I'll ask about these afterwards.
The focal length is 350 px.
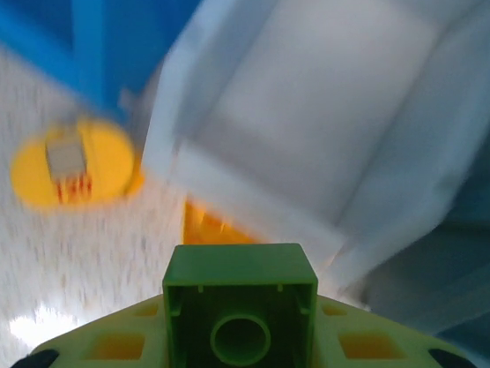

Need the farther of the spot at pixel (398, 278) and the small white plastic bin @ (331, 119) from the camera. the small white plastic bin @ (331, 119)
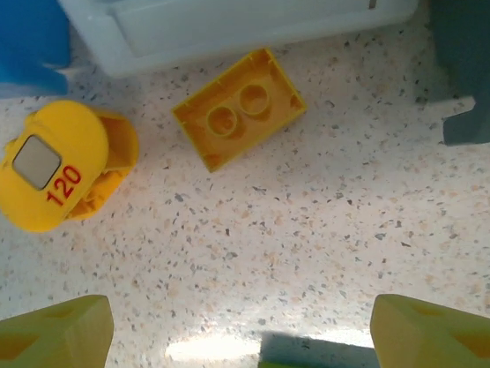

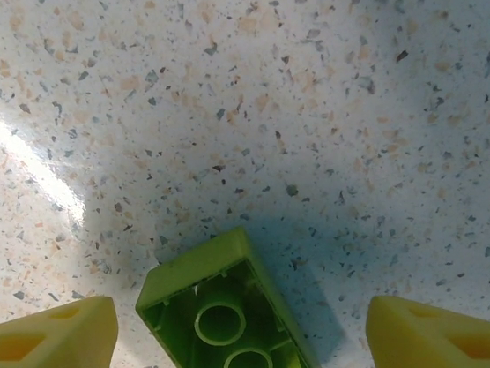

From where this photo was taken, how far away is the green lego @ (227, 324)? 9 centimetres
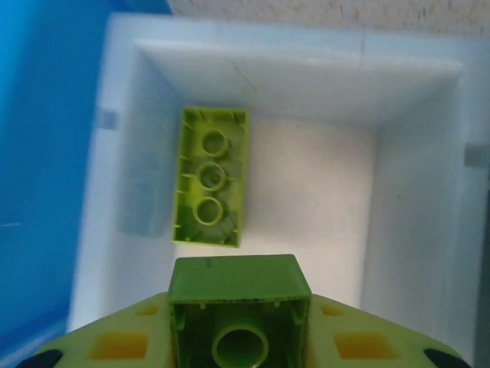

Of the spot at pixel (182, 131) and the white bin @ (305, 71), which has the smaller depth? the white bin @ (305, 71)
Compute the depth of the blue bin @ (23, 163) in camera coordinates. 9 centimetres
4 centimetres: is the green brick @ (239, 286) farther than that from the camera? yes
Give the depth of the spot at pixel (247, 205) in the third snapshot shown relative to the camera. 10 centimetres
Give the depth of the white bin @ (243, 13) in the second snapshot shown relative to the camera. 12 centimetres
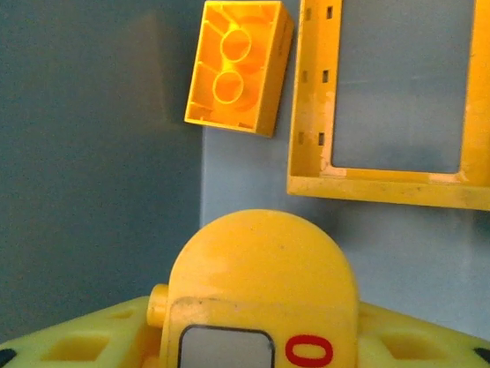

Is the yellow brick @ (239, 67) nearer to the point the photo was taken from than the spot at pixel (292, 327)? no
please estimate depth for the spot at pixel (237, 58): 14 centimetres
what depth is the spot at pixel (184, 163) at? 15 centimetres
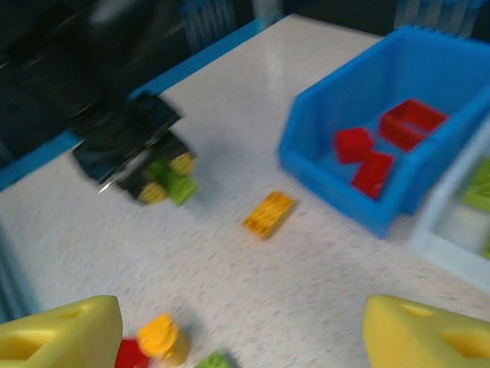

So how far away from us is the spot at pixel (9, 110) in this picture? 56 centimetres
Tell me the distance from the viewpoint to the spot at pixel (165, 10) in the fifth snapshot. 14 centimetres
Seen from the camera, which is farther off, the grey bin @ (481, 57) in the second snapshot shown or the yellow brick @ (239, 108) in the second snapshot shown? the yellow brick
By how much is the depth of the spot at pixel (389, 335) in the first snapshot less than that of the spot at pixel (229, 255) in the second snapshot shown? 10 centimetres
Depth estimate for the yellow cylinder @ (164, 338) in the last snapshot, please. 30 centimetres
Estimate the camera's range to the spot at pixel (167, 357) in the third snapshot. 12 centimetres
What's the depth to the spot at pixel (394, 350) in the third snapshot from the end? 7 centimetres
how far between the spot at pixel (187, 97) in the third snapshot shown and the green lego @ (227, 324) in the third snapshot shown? 6 centimetres
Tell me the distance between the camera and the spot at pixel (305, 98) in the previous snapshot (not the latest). 13 centimetres
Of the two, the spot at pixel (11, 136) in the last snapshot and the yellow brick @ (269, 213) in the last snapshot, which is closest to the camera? the yellow brick @ (269, 213) in the last snapshot
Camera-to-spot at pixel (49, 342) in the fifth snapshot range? 7 centimetres
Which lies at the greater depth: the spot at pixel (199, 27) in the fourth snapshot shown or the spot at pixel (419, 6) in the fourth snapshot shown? the spot at pixel (419, 6) in the fourth snapshot shown
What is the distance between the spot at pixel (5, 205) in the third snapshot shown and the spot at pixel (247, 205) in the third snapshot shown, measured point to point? 7 centimetres
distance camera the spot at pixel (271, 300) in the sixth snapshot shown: 35 centimetres
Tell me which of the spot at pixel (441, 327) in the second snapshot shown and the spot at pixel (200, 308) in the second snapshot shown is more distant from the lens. the spot at pixel (200, 308) in the second snapshot shown
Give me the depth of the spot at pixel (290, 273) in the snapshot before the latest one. 7 centimetres
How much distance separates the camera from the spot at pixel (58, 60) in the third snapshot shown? 9 centimetres
